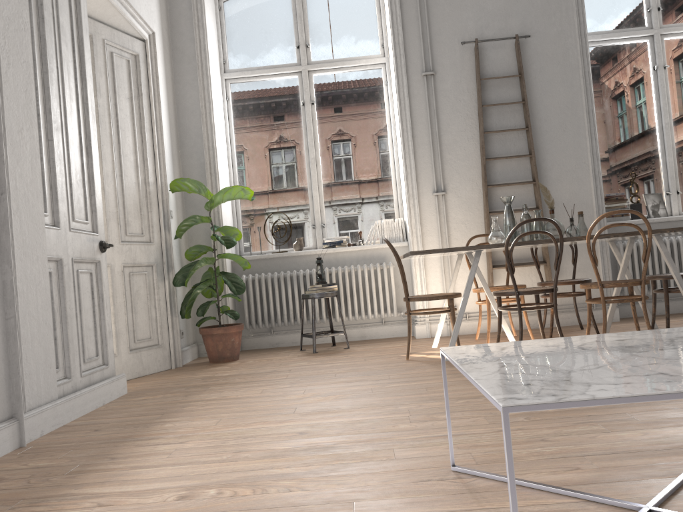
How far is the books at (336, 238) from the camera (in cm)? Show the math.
Endpoints: (323, 238), (349, 239)
Physical size ≈ 27.2 cm
Apparent size = √((349 - 323)² + (239 - 238)²) = 26 px
Focal length ≈ 590 px
Distance = focal length × physical size / apparent size = 590 × 27.2 / 26 = 617.2 cm
